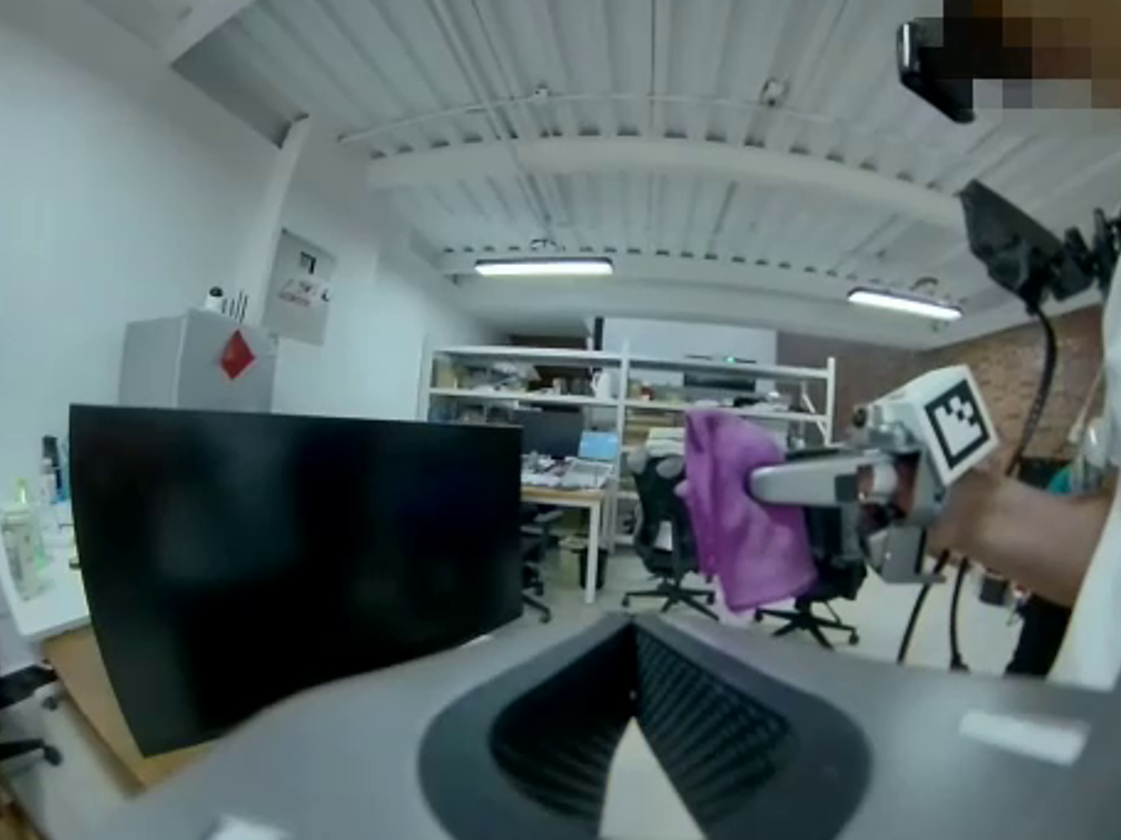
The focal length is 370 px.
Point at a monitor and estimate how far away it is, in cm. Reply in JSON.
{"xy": [290, 544], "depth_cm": 31.3}
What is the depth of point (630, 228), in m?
2.715
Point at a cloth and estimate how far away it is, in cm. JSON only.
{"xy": [737, 507], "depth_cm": 22.7}
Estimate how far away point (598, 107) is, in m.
1.499
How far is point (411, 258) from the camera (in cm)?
273.4
